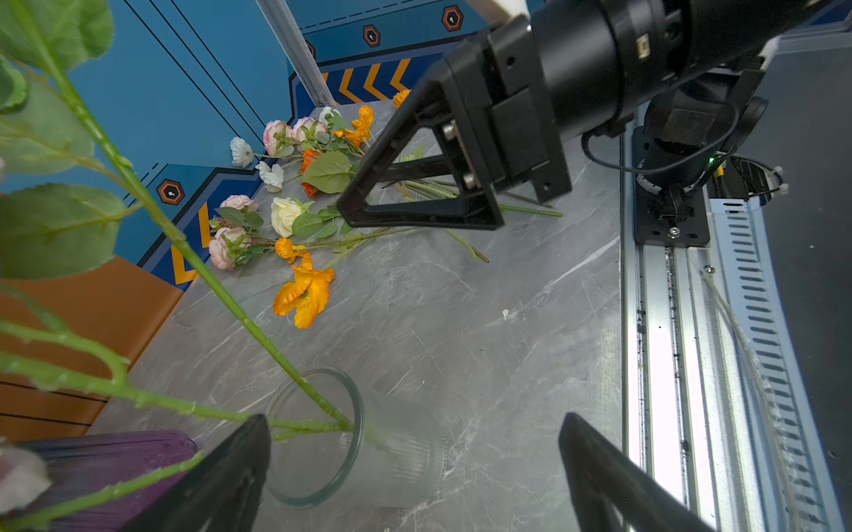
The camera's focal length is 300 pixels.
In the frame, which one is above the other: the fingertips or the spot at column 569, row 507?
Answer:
The fingertips
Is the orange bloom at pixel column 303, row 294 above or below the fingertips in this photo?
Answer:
Above
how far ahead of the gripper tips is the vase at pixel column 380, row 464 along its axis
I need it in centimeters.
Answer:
About 5.1 centimeters
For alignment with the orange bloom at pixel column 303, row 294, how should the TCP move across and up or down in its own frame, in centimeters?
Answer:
Left 11.8 centimeters / down 8.9 centimeters
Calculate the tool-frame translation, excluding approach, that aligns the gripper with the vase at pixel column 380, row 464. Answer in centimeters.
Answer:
Left 2.0 centimeters / down 10.0 centimeters
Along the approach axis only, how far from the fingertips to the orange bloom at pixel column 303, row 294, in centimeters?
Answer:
About 21.6 centimeters
